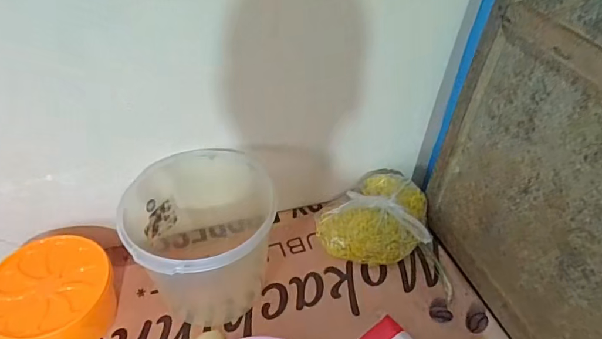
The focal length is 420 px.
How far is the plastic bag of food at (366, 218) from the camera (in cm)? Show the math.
Edge pixels: (316, 219), (426, 219)
Physical size ≈ 23.7 cm
Apparent size = 426 − 316 = 110 px
Distance from the camera = focal length × physical size ÷ apparent size = 420 × 23.7 ÷ 110 = 90.5 cm
